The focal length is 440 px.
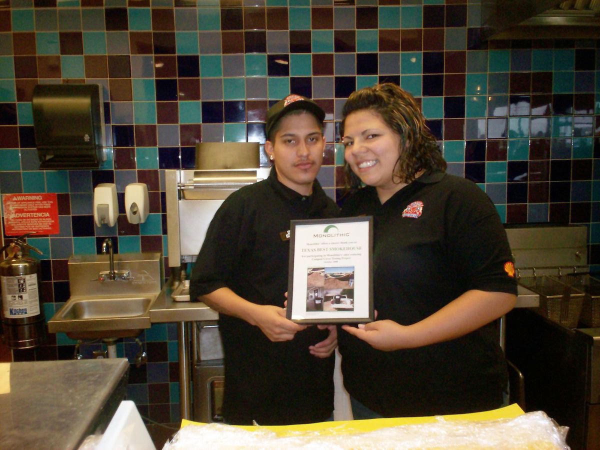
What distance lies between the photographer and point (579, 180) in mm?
2844

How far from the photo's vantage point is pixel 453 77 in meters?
2.76

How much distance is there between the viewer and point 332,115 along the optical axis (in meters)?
2.76

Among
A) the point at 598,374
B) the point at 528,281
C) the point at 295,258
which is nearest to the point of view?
the point at 295,258

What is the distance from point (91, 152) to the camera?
8.24ft

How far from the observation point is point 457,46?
8.98 feet

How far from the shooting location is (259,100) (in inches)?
108

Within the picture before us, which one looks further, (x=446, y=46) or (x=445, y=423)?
(x=446, y=46)

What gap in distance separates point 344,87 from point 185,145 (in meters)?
1.05

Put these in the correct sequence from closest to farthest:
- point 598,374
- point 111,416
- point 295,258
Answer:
point 111,416 < point 295,258 < point 598,374

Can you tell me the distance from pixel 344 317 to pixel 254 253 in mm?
434

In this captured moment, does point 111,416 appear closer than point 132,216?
Yes

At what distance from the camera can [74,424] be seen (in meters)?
0.53

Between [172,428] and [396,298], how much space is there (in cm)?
222

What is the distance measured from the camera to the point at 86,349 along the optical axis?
280 cm

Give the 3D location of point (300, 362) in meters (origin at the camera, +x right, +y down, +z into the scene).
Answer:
(0.00, 0.46, 1.49)

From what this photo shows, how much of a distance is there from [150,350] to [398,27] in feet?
8.36

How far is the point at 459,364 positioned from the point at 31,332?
2390mm

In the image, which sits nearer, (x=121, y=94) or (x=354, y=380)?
(x=354, y=380)

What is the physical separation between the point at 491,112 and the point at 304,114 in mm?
1732

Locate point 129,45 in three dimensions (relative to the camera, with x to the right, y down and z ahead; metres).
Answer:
(-1.03, -1.08, 2.66)

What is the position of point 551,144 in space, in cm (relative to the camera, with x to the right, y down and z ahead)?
(160, -51, 282)

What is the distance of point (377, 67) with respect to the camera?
275 cm
